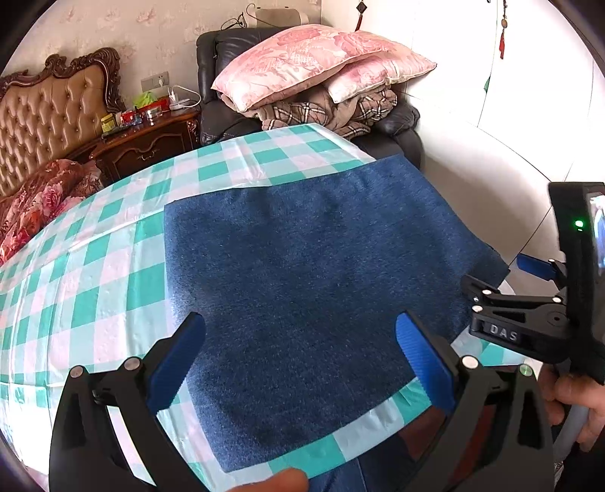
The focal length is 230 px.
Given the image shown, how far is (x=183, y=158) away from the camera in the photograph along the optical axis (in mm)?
433

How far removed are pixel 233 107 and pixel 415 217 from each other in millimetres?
743

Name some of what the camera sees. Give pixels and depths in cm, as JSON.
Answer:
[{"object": "black armchair", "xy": [397, 132], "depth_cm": 80.4}, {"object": "pants", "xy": [321, 265], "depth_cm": 19.5}, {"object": "wooden nightstand", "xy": [148, 144], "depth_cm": 80.7}]

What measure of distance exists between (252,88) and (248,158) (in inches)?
13.01

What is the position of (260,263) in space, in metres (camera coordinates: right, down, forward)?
(-0.034, 0.012, 0.194)

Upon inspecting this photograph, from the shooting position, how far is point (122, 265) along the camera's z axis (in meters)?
0.242

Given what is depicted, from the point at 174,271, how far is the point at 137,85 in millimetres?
1426

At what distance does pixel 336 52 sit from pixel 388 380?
808 millimetres

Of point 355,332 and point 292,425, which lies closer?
point 292,425

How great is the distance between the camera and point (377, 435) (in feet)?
0.431

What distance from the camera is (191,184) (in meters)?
0.356

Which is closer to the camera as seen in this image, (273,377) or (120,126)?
(273,377)

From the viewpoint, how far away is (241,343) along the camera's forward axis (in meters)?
0.146

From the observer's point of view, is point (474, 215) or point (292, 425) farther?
point (474, 215)

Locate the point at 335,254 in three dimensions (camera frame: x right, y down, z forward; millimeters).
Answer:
(30, 4, 203)

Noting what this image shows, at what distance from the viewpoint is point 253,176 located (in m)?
0.358

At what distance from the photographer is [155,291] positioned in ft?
0.711

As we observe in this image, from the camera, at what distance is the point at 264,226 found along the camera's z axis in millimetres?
222
